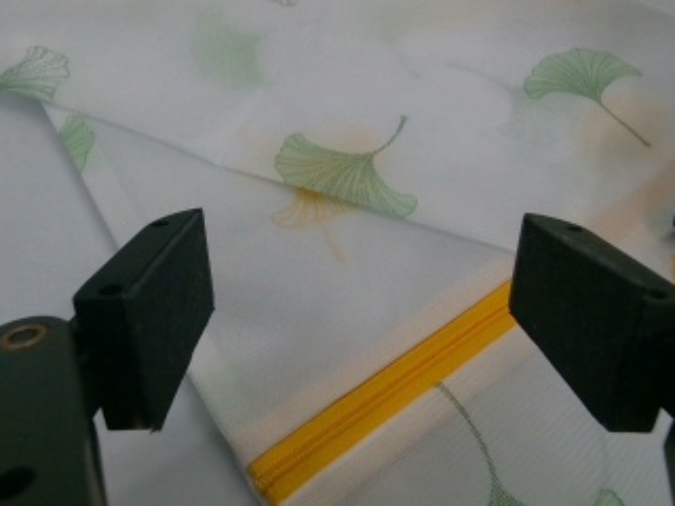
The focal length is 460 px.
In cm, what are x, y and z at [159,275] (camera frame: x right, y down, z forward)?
(-3.1, 0.4, 7.8)

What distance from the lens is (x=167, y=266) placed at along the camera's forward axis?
81mm

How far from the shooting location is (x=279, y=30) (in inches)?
8.58

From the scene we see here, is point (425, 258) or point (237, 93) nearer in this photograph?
point (425, 258)

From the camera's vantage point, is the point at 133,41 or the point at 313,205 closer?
the point at 313,205

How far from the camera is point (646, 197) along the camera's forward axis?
6.64 inches

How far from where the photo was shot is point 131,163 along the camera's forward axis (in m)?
0.17

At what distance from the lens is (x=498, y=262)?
5.94 inches

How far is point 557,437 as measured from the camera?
122 mm

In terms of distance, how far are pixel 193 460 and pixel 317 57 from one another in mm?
170

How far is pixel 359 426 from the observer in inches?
4.73

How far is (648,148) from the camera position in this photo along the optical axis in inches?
7.16

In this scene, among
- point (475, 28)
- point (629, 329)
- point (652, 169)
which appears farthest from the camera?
point (475, 28)

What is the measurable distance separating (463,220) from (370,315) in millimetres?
50

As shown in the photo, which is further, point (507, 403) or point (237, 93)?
point (237, 93)

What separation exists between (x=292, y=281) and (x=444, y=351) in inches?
1.98

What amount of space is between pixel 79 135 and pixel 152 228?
111mm

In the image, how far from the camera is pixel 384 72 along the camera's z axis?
0.20m

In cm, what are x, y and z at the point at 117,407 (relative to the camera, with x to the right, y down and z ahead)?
(-3.6, 2.5, 7.4)

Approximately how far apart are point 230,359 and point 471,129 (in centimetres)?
12.8

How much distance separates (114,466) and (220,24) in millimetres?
196

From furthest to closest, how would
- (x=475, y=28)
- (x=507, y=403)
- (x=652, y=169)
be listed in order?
(x=475, y=28), (x=652, y=169), (x=507, y=403)

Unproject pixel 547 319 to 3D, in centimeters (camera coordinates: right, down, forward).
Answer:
(4.2, 1.3, 9.2)
